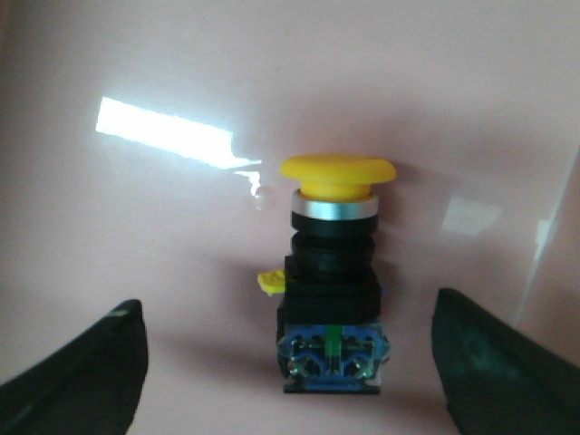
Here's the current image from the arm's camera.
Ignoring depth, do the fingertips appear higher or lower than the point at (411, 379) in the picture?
higher
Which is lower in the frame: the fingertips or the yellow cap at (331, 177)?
the fingertips
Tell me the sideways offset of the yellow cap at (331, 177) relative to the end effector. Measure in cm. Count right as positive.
1.0
